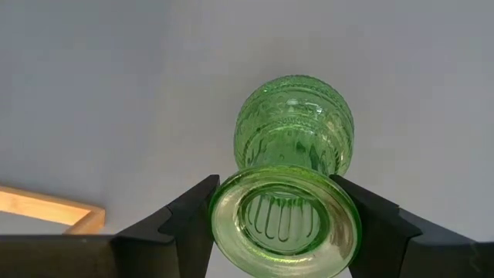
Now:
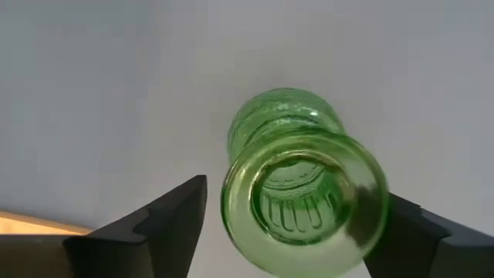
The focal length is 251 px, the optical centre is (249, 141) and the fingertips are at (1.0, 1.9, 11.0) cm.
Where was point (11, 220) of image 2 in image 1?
[17, 196]
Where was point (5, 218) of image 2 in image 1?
[11, 193]
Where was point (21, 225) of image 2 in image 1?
[29, 200]
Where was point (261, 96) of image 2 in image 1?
[268, 88]
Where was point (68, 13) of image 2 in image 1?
out of view
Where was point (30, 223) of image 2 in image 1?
[37, 199]
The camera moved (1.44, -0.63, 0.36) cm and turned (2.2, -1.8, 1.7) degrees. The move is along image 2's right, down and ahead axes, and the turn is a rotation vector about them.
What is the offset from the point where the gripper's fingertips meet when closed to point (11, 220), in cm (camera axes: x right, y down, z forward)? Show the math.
In image 1: (17, 196)
Lens distortion: small
Corrected for the turn = (17, 196) rotated by (-2.2, 1.8, -1.7) degrees = (31, 211)
Disparity in x = 31 - 11 = 20 px
Pixels from centre = 31 - 249 = -218 px
Depth = (focal length * move right - pixels from centre * move ahead) / disparity = (251 * 1.44 - (-218) * 0.36) / 20 = (361.44 - (-78.48)) / 20 = 439.92 / 20 = 22.0 cm
Right of the camera: about -21.2 cm
Down from the camera: about 7.0 cm
Offset = (right, down, depth) - fingertips = (-21.2, 7.0, 22.0) - (1.0, 1.9, 11.0) = (-22.2, 5.1, 11.0) cm
Would closing now pinch that exact spot? no
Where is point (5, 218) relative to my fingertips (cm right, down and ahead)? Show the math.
In image 1: (11, 193)
Lens distortion: small
Corrected for the turn = (11, 193) rotated by (-2.2, 1.8, -1.7) degrees = (25, 208)
Disparity in x = 25 - 5 = 20 px
Pixels from centre = 25 - 249 = -224 px
Depth = (focal length * move right - pixels from centre * move ahead) / disparity = (251 * 1.44 - (-224) * 0.36) / 20 = (361.44 - (-80.64)) / 20 = 442.08 / 20 = 22.1 cm
Right of the camera: about -21.7 cm
Down from the camera: about 6.8 cm
Offset = (right, down, depth) - fingertips = (-21.7, 6.8, 22.1) - (1.0, 1.9, 11.0) = (-22.7, 4.9, 11.1) cm
Would closing now pinch that exact spot? no
